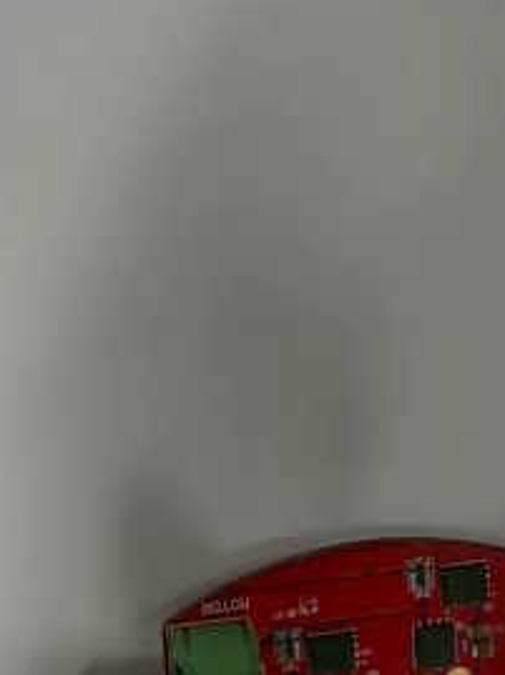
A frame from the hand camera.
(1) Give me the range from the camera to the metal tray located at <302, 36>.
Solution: approximately 0.108 metres
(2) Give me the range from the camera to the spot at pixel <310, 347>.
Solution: approximately 0.119 metres
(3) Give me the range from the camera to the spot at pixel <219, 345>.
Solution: approximately 0.117 metres
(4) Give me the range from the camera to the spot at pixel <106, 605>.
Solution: approximately 0.126 metres
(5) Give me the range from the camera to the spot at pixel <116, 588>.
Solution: approximately 0.126 metres
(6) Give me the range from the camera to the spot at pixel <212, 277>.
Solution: approximately 0.115 metres
